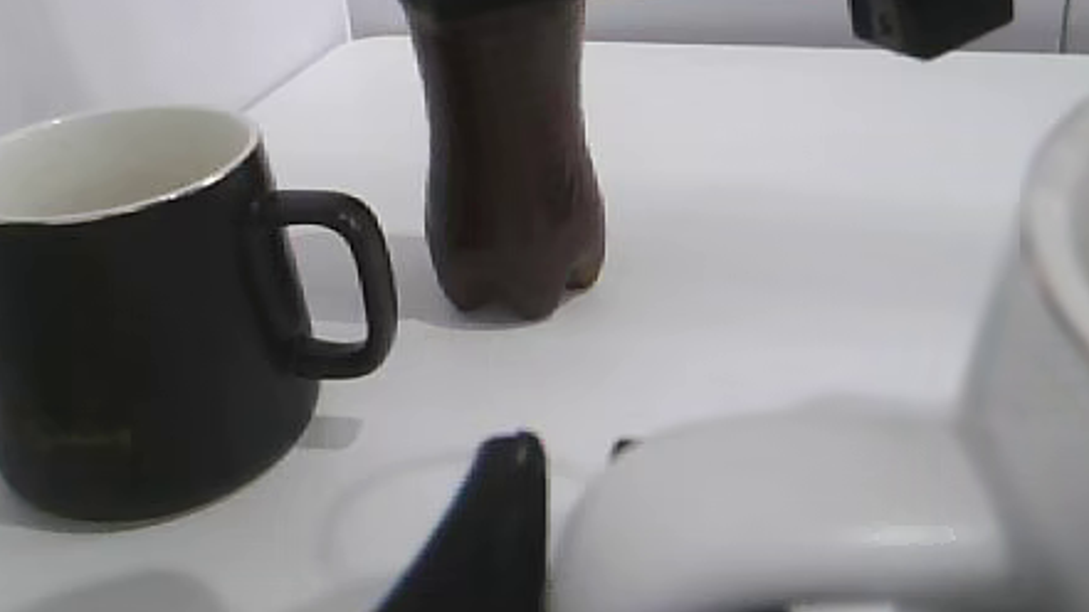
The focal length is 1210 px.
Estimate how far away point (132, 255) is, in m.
0.301
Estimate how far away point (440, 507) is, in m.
0.322
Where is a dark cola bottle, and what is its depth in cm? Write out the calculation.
Location: (504, 159)
Opposite edges: (427, 165), (589, 151)
Size in pixels = sqrt((589 - 427)^2 + (165 - 151)^2) = 163 px
Actual size ≈ 5.4 cm
Distance = focal length * actual size / size in pixels = 1210 * 5.4 / 163 = 40.1 cm
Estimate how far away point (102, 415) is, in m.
0.309
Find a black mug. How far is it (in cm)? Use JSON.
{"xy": [129, 304], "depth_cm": 30.4}
